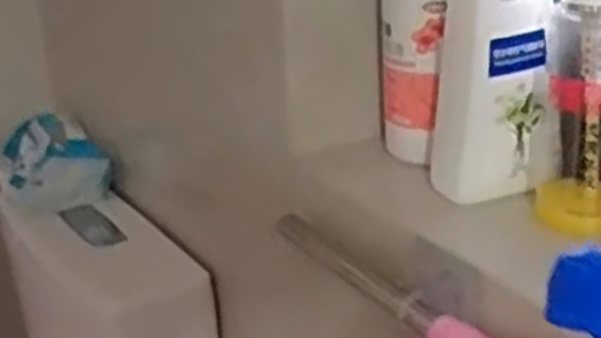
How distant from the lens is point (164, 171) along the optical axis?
3.368 feet

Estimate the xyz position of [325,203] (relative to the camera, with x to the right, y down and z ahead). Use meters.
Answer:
(0.018, 0.024, 0.689)

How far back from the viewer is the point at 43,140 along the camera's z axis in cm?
105.1

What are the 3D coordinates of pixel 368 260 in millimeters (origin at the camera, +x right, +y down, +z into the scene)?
(50, 68, 704)

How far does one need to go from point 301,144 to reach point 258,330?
0.262 metres

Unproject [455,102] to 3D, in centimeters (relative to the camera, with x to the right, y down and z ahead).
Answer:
(10.0, -4.3, 61.1)

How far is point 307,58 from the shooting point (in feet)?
2.260

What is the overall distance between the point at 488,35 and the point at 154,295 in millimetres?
462

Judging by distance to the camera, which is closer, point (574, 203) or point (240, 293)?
point (574, 203)

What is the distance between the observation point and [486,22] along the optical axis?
0.573 meters

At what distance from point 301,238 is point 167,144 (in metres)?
0.368

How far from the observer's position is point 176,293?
90.4cm

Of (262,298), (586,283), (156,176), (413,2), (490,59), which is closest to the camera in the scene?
(586,283)

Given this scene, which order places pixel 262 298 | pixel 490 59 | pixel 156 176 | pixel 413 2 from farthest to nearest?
pixel 156 176
pixel 262 298
pixel 413 2
pixel 490 59

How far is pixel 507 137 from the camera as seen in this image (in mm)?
607

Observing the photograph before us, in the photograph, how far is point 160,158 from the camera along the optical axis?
3.386 ft

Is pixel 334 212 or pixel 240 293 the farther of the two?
pixel 240 293

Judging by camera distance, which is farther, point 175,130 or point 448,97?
point 175,130

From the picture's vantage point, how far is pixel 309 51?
27.08 inches

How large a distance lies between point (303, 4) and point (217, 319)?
361 mm

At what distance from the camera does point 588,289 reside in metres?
0.190

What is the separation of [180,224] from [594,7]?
0.593m

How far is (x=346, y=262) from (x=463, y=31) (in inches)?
8.27
